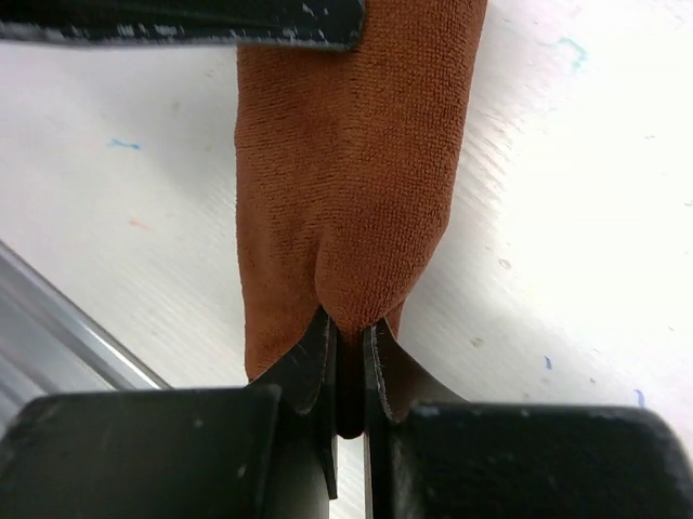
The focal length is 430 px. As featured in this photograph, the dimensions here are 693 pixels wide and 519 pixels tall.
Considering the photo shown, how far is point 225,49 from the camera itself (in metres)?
0.184

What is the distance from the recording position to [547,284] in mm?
175

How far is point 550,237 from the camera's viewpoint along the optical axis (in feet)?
0.567

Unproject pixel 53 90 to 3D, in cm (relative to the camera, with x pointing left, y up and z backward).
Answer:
(14.4, 8.4, -20.0)

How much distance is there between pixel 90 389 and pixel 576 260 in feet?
0.785

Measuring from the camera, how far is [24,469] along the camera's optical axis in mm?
30

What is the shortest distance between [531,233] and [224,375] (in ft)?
0.505

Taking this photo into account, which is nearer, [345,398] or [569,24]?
[345,398]

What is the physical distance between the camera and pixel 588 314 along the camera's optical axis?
17.4 cm

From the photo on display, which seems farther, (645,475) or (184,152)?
(184,152)

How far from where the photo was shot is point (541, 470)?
0.030 meters

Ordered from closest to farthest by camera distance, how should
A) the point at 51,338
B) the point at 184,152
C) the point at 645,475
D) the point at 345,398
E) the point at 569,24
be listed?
the point at 645,475 < the point at 345,398 < the point at 569,24 < the point at 184,152 < the point at 51,338

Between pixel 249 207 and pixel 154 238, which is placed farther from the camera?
pixel 154 238

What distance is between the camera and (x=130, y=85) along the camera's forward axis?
0.636ft

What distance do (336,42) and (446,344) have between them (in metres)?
0.127

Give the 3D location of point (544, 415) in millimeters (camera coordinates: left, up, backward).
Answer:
(-15, -12, -33)

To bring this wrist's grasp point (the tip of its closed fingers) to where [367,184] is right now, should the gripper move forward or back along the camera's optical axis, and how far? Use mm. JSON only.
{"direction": "back", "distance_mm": 30}

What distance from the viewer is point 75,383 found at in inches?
8.54

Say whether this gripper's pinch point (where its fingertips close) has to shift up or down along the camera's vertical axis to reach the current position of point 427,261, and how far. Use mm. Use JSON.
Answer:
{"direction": "up", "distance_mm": 19}

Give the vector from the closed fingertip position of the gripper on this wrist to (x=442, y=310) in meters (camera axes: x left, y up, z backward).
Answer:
(-0.039, -0.001, -0.035)

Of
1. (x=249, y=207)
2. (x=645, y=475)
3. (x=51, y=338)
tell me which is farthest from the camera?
(x=51, y=338)

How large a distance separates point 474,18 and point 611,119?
0.078m

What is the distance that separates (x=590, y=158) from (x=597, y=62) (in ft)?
0.119

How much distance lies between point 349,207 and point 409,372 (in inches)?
2.05

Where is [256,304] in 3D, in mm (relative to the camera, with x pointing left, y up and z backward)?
(34, -13, -147)

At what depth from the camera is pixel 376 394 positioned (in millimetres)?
75

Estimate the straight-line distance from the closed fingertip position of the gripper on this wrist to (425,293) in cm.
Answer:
4.7
